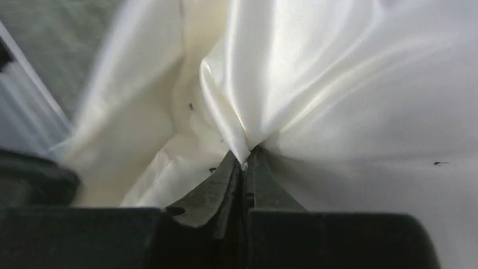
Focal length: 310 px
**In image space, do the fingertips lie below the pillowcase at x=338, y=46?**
yes

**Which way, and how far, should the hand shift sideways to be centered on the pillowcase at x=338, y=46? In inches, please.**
right: 1.8 inches

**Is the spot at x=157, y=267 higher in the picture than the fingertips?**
no

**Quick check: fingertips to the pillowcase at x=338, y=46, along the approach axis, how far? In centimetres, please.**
approximately 4.7 centimetres

